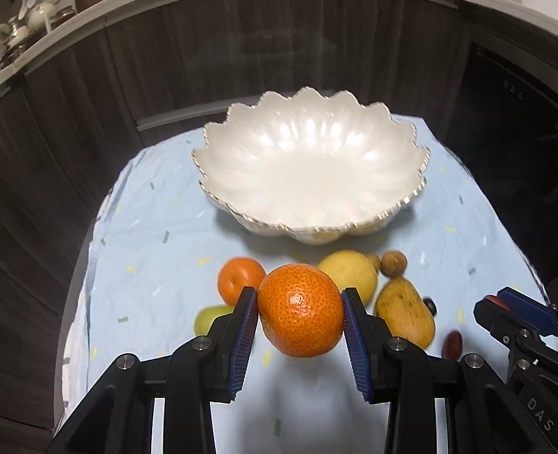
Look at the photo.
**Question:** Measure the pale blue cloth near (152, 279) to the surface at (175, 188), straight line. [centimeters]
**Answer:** 14.3

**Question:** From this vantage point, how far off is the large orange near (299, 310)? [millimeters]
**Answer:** 99

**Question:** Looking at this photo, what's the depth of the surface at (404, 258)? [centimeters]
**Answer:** 23.5

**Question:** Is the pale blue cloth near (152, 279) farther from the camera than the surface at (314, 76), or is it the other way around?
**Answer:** surface at (314, 76)

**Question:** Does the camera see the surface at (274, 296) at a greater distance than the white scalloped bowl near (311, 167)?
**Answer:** no

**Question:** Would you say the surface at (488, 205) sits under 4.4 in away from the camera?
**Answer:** no

